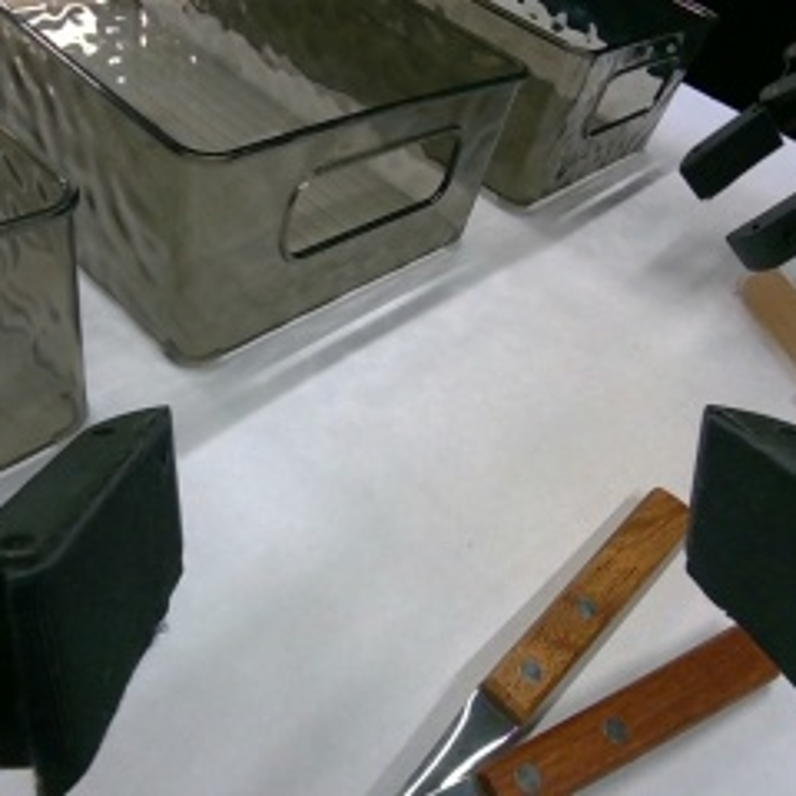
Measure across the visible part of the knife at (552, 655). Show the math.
Real size ≈ 1.4 cm
Edges: (527, 634), (572, 673)
Size in the image = √((572 - 527)² + (673 - 634)²) = 60 px
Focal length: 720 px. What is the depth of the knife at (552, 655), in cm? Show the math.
Depth = focal length × real size / size in the image = 720 × 1.4 / 60 = 16.8 cm
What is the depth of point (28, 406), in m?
0.182
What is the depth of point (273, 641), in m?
0.178
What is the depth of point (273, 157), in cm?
19.2
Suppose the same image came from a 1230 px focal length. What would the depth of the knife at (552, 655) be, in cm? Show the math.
Depth = focal length × real size / size in the image = 1230 × 1.4 / 60 = 28.7 cm
